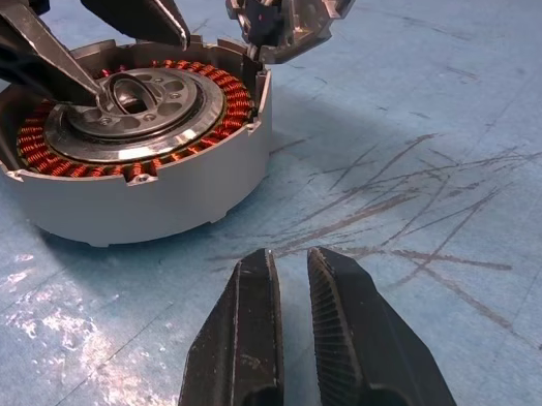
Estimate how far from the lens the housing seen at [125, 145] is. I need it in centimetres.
Roughly 12.1 centimetres.
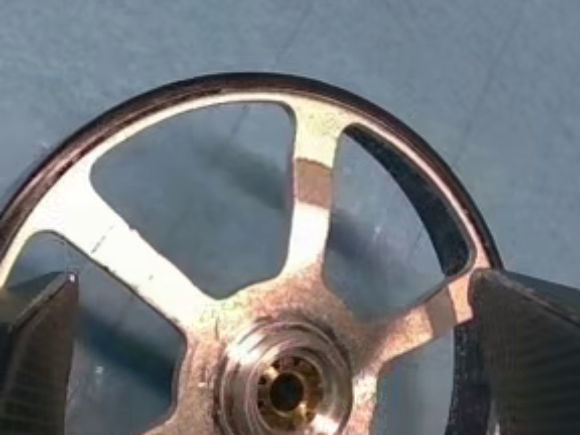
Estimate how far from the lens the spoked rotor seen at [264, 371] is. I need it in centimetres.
Roughly 10.1 centimetres.
